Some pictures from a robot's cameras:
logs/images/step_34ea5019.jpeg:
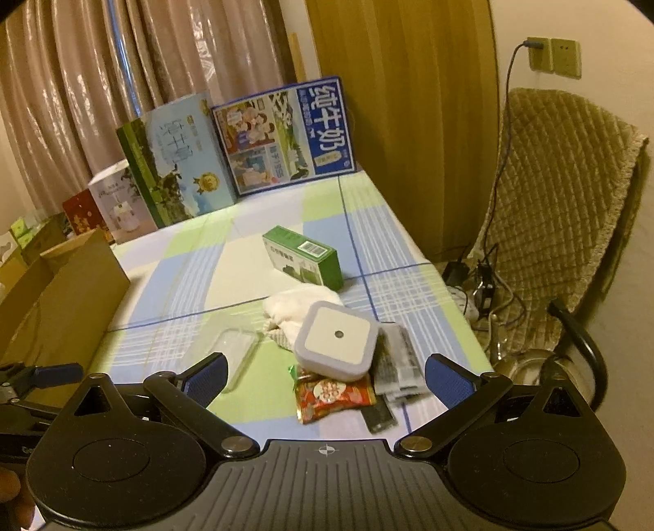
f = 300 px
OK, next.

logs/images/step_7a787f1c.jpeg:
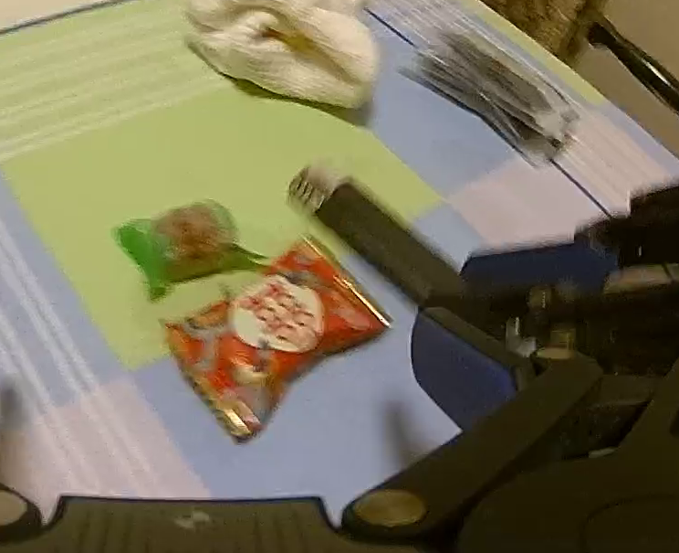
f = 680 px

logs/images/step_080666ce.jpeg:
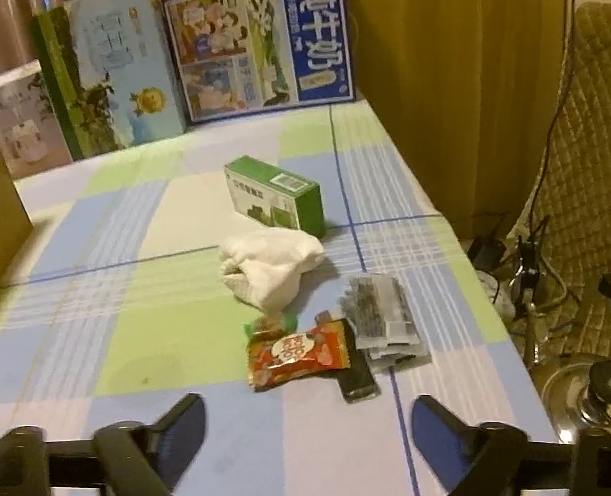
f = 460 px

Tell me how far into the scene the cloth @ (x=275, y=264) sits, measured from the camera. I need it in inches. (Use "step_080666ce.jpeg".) 14.3 inches
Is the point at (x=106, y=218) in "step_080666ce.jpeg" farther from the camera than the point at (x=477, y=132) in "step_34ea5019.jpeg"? no
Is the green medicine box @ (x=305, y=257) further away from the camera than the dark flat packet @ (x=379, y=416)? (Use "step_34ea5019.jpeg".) yes
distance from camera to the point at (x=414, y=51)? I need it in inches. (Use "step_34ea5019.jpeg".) 22.8 inches
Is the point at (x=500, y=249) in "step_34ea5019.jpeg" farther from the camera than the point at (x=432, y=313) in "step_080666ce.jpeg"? yes
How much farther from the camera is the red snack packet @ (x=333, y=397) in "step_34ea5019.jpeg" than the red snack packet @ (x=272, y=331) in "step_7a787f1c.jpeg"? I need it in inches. 1.8 inches
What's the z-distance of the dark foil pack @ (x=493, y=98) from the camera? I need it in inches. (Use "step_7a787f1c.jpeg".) 12.2 inches
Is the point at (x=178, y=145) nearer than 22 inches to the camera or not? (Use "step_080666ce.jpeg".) no
